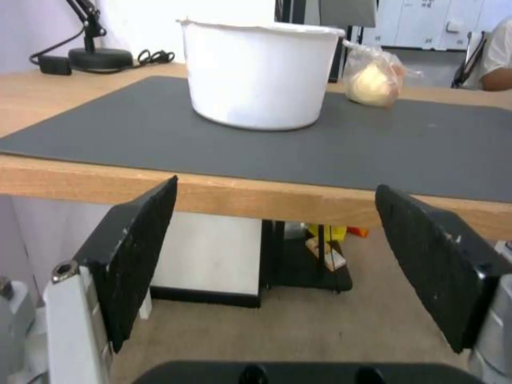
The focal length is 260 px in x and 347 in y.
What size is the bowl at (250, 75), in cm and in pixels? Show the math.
Physical size ≈ 18.3 cm
Edge pixels: (187, 73), (328, 78)
Size in the image = √((328 − 187)² + (78 − 73)²) = 141 px
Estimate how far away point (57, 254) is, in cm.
106.2
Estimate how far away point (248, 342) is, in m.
1.036
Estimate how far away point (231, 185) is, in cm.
22.8
